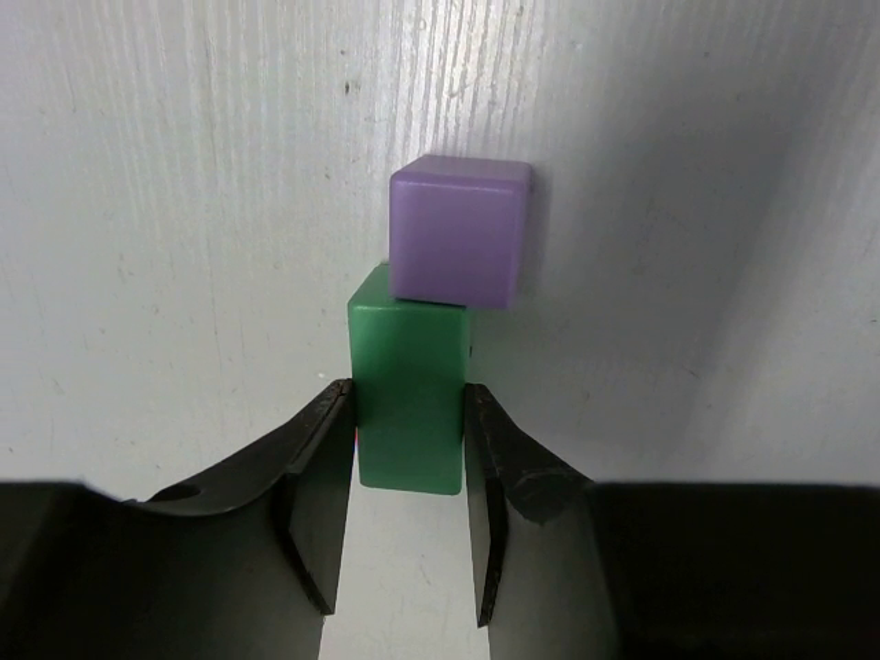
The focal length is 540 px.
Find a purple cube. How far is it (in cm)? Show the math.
Pixel: (457, 206)
Edges: (391, 226), (521, 236)
Span in the image = √((521 − 391)² + (236 − 226)²) = 130 px
True span ≈ 2.9 cm
Distance = focal length × true span / span in the image = 540 × 2.9 / 130 = 12.0 cm
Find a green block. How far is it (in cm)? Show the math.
Pixel: (410, 347)
Edges: (354, 379), (465, 379)
Span in the image = 465 − 354 = 111 px
True span ≈ 2.9 cm
Distance = focal length × true span / span in the image = 540 × 2.9 / 111 = 14.1 cm
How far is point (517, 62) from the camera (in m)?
0.130
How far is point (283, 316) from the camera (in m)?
0.175
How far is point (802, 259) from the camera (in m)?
0.134
